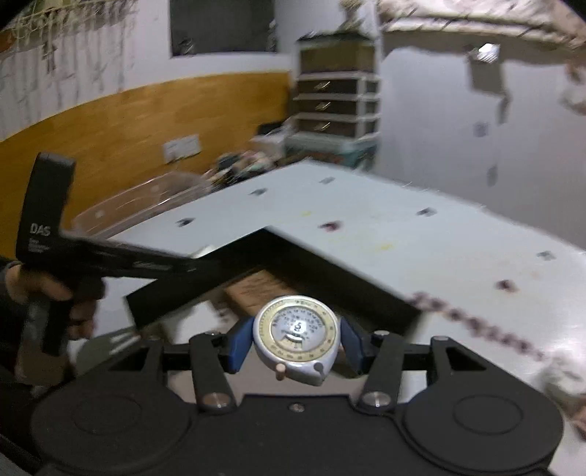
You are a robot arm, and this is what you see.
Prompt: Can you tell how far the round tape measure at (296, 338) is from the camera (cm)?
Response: 11.6 cm

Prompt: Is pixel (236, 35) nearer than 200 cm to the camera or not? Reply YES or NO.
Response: YES

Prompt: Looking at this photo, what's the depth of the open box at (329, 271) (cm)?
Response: 25.0 cm

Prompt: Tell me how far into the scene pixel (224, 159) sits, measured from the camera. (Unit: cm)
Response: 106.5 cm

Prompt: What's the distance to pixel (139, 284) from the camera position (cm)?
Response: 33.0 cm

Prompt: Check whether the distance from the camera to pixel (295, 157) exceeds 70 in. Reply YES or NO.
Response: NO

